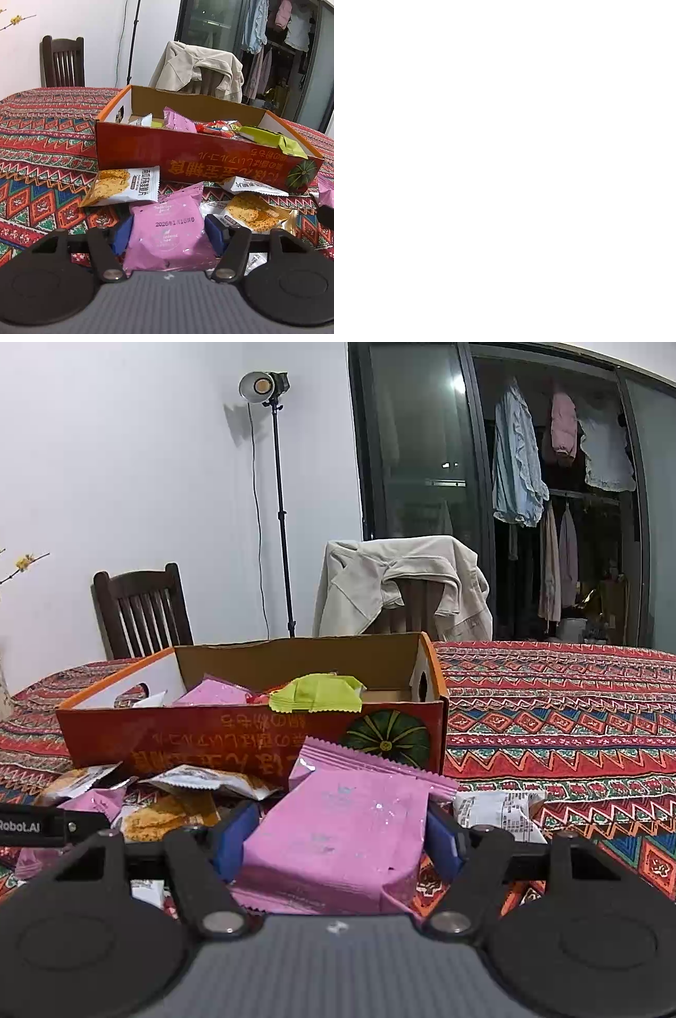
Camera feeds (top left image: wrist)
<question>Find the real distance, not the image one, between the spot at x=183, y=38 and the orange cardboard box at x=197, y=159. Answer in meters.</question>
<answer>approximately 1.875 m</answer>
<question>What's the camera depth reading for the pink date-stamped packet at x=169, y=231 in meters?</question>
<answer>approximately 0.129 m</answer>
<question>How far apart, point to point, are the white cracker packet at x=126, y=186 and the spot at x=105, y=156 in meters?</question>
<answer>approximately 0.049 m</answer>
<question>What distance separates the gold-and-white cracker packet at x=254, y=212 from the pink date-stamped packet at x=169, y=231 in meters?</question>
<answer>approximately 0.089 m</answer>
